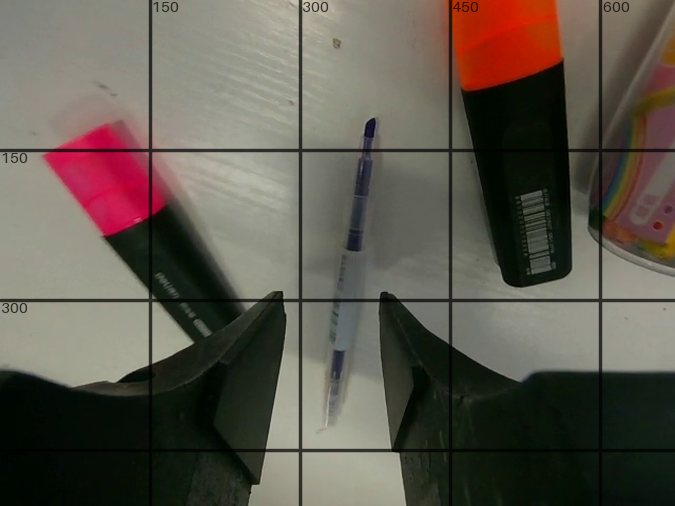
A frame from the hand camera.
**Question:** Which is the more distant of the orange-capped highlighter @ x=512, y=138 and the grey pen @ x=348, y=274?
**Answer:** The grey pen

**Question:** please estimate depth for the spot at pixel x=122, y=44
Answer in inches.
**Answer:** Around 5.0in

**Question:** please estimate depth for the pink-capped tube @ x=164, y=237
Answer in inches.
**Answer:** Around 5.7in

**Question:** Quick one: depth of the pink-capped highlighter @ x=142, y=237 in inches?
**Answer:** Around 5.7in

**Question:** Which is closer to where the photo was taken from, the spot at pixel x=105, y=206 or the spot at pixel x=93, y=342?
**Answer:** The spot at pixel x=105, y=206

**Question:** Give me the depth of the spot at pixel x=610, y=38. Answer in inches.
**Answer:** Around 4.6in

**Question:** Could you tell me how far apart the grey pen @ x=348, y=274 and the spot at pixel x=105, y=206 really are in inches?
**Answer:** Around 3.5in

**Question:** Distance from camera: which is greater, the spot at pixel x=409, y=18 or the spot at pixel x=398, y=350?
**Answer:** The spot at pixel x=409, y=18

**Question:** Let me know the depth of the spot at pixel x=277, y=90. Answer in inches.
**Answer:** Around 5.1in

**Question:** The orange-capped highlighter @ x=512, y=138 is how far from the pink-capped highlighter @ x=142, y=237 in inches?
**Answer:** Around 4.9in

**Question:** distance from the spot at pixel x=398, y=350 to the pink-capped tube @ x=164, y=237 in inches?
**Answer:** Around 3.8in

